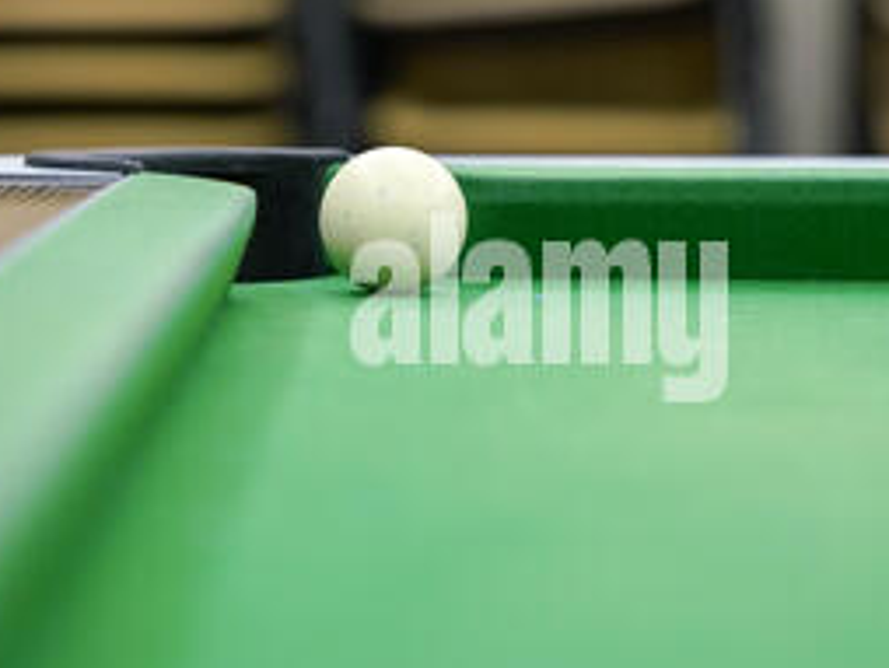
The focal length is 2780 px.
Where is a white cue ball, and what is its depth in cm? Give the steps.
Location: (393, 215)
Opposite edges: (323, 211), (467, 218)
Span in the image = sqrt((467 - 323)^2 + (218 - 211)^2) = 144 px
True span ≈ 5.7 cm
Depth = focal length * true span / span in the image = 2780 * 5.7 / 144 = 110.0 cm
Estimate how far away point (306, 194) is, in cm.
114.7
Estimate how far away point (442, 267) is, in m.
1.123
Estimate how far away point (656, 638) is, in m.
0.717
